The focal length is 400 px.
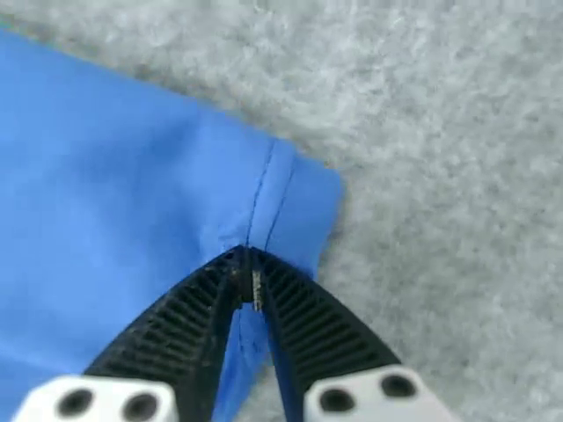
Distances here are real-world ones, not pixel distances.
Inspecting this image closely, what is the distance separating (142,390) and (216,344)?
0.027m

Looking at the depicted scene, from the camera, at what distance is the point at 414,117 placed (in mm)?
120

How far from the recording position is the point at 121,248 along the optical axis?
4.84 inches

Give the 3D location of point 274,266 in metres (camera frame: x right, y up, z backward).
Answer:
(0.000, -0.018, -0.117)

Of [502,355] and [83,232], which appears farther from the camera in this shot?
[502,355]

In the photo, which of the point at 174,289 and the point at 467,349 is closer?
the point at 174,289

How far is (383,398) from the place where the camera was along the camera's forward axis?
0.074 m

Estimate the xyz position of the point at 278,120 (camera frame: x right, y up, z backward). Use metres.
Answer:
(0.001, 0.025, -0.118)

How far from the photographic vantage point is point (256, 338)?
0.133m

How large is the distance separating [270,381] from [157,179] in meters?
0.088

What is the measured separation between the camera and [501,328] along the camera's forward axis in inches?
5.87

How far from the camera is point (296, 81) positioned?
0.115m

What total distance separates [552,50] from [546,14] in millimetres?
10

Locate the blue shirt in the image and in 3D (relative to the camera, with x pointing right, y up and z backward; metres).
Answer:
[115,175], at (-0.046, 0.009, -0.116)

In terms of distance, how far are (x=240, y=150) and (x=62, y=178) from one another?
0.170 ft

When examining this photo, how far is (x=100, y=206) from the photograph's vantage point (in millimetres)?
119

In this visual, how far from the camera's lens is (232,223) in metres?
0.120

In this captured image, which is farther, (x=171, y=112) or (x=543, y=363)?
(x=543, y=363)
